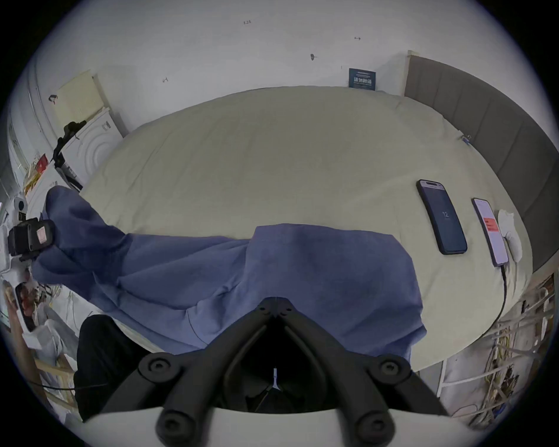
The z-distance from the camera to the surface at (257,162) is 0.310 m.
Relative to the camera, the surface at (229,92) sits at a depth of 0.827 m.
As for the surface at (262,139) and the surface at (198,133), the farther away is the surface at (198,133).
